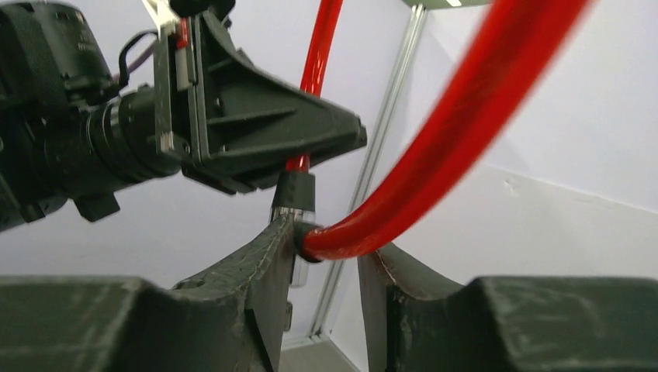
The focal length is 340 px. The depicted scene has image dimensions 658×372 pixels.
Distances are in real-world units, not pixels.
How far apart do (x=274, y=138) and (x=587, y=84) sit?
0.661 meters

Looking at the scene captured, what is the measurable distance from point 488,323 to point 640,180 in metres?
0.682

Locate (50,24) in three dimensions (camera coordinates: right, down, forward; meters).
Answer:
(-0.169, -0.098, 0.200)

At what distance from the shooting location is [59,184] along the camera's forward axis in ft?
0.708

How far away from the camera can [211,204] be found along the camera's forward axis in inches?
27.53

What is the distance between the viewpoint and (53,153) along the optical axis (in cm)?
20.9

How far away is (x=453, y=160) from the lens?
63 millimetres

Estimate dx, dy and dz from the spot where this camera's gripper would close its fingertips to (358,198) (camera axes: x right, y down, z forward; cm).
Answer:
(7.9, 1.4, 79.0)

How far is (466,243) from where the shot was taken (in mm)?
713

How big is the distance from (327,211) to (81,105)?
71.0 centimetres

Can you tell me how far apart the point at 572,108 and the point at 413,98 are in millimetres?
356

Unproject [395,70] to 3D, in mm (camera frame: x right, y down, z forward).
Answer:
(171, -311, 889)

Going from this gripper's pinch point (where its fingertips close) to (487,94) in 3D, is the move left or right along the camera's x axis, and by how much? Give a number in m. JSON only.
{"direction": "right", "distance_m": 0.028}

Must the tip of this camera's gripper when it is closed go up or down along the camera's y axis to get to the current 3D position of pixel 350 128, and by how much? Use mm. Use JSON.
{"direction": "up", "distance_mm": 47}

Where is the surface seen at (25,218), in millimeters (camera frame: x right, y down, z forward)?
(-195, 20, 212)

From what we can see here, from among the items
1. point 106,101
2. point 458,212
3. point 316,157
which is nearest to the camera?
point 316,157

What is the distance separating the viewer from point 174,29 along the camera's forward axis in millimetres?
195

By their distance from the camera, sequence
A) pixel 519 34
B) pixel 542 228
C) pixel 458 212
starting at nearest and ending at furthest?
pixel 519 34
pixel 542 228
pixel 458 212

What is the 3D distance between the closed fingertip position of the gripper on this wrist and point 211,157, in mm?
69

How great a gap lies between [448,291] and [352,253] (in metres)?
0.035

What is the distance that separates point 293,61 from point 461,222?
0.499 m

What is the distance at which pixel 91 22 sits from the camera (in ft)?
1.621

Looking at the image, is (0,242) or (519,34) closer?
(519,34)

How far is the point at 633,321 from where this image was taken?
0.032m

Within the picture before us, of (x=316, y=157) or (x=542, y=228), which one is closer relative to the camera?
(x=316, y=157)

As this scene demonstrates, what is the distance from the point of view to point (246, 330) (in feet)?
0.225
